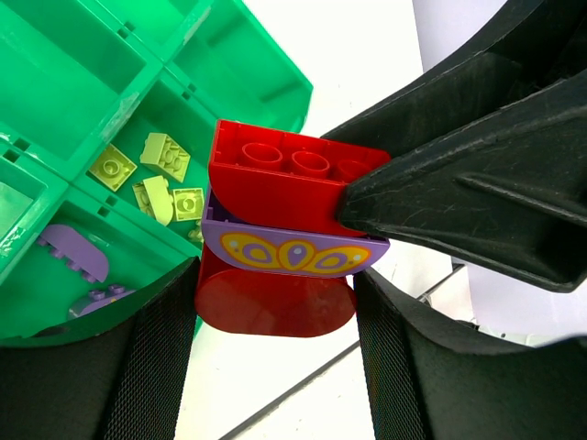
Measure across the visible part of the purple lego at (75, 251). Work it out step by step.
Actual span: about 2.7 cm
Edges: (66, 264), (86, 239)
Span in pixels = sqrt((86 - 66)^2 + (264 - 239)^2) = 32 px
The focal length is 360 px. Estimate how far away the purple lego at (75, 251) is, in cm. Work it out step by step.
Distance = focal length * actual span / span in pixels = 360 * 2.7 / 32 = 30.4 cm
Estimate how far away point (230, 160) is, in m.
0.111
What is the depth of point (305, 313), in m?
0.141
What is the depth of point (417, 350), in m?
0.073
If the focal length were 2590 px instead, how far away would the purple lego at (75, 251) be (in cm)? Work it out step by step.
Distance = focal length * actual span / span in pixels = 2590 * 2.7 / 32 = 218.5 cm
